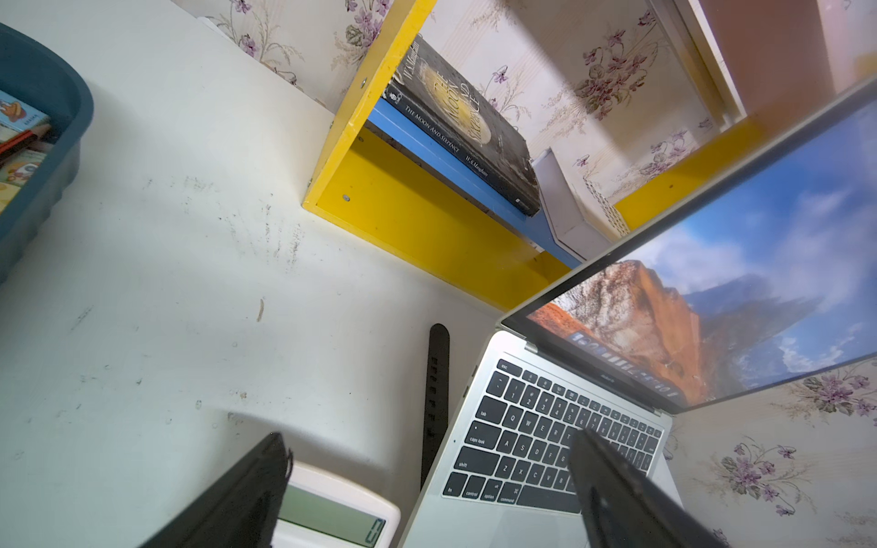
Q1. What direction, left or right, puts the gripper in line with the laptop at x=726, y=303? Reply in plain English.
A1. To center on the laptop at x=726, y=303, the arm must translate right.

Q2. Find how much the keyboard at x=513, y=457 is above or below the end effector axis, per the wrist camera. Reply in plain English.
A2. To line the gripper up with the keyboard in its own frame, it must move 14.6 centimeters down.

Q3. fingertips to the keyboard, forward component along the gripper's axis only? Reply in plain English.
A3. The remaining forward travel before the fingers are even with the keyboard is 9.2 centimeters.

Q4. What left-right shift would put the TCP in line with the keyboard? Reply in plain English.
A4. The lateral offset of the keyboard from the gripper fingertips is 6.3 centimeters right.

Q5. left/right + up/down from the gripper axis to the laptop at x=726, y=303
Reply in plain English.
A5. In the tool frame, pointing the fingers straight at the laptop at x=726, y=303 calls for a shift of 20.1 centimeters right and 2.6 centimeters down.

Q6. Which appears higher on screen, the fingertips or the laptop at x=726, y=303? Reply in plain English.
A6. The laptop at x=726, y=303 is higher in the photo.

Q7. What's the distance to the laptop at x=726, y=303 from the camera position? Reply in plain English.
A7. The range from the camera to the laptop at x=726, y=303 is 21.0 centimeters.

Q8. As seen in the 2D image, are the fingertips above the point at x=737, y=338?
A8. No.

